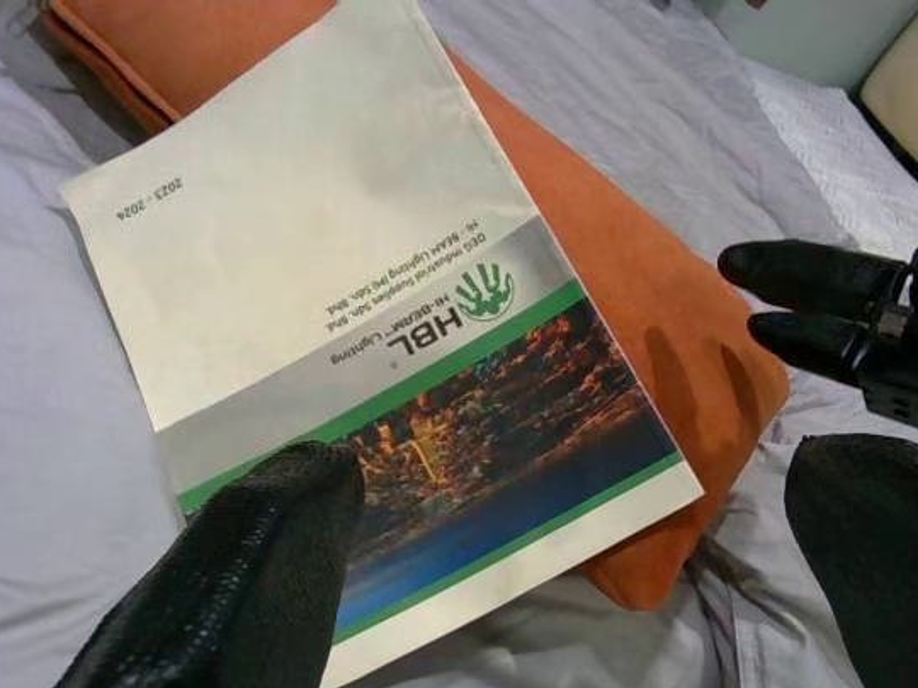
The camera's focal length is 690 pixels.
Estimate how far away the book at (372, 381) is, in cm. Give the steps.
Physical size: about 27.3 cm
Opposite edges: (209, 103), (502, 602)
Apparent size = sqrt((502 - 209)^2 + (602 - 103)^2) = 579 px
Depth = focal length * physical size / apparent size = 690 * 27.3 / 579 = 32.5 cm
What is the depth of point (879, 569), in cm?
8.1
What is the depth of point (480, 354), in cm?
30.1
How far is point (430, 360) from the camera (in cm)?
30.3
